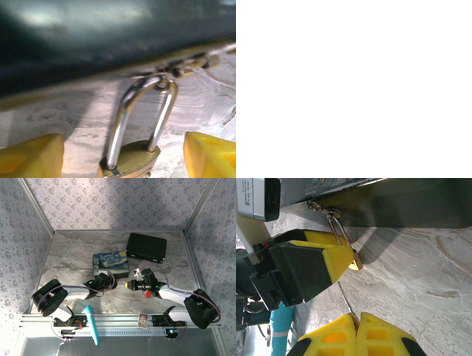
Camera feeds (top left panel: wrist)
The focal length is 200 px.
In the end effector frame, what up/down move lines me up with the brass padlock located at <130, 166>, in centimetres?
Answer:
down: 0.4 cm
Which direction and how far sideways to align the fingertips with the brass padlock located at <130, 166>, in centimetres?
Answer:
right: 0.3 cm
How far does the brass padlock located at <130, 166> lie from the point of view of this shot, in centimetres?
Answer:
about 8.6 cm
